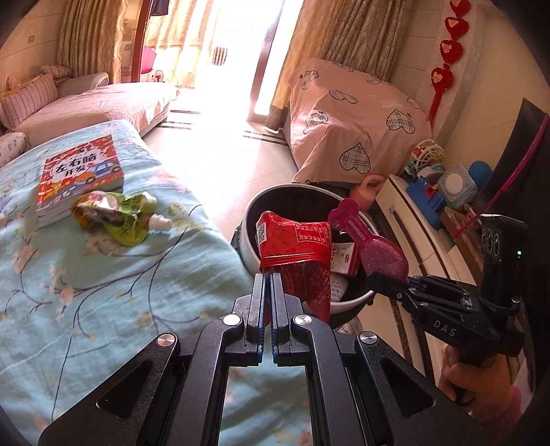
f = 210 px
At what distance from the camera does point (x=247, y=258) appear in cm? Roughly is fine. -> 23
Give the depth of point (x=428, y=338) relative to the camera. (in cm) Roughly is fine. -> 61
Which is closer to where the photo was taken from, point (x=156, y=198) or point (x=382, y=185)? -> point (x=156, y=198)
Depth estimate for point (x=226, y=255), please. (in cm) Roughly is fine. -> 23
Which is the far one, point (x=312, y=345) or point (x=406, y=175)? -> point (x=406, y=175)
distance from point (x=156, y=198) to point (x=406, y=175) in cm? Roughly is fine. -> 132
